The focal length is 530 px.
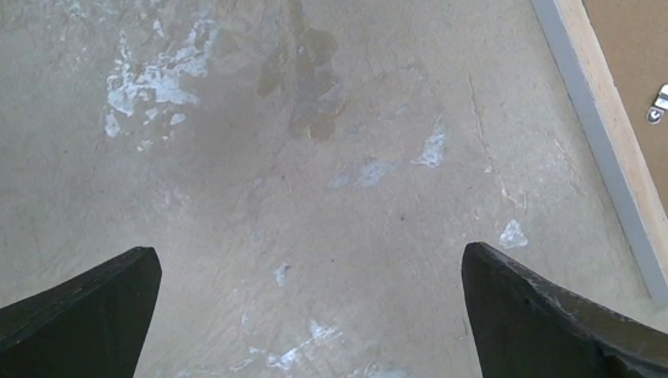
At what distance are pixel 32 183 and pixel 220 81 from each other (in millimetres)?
106

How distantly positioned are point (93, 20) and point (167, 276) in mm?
135

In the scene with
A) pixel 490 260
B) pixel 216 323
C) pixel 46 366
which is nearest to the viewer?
pixel 46 366

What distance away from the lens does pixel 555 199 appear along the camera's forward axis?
0.303 metres

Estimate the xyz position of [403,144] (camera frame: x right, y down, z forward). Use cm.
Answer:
(3.8, -2.4, 28.6)

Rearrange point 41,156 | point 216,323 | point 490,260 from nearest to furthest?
point 490,260
point 41,156
point 216,323

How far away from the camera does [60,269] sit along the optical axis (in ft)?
0.889

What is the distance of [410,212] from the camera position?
0.292 meters

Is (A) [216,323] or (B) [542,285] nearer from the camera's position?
(B) [542,285]

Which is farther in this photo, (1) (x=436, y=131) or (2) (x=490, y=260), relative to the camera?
(1) (x=436, y=131)

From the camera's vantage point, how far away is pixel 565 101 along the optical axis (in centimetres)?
29.6

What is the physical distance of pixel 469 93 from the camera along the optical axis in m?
0.287

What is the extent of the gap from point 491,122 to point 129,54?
19.4cm

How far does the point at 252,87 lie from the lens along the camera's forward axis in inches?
10.68

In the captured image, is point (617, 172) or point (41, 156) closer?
point (41, 156)

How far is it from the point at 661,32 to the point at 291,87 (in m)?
0.199

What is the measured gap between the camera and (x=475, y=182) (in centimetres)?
29.5

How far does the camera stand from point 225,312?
0.936 ft

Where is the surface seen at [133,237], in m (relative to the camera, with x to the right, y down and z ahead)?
(-0.104, 0.025, 0.273)

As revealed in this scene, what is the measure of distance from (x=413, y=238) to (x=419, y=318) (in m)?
0.046

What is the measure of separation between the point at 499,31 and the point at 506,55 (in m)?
0.014

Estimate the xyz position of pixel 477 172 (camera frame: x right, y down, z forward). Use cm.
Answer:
(8.0, -0.9, 29.4)

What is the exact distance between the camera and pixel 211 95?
0.882 ft
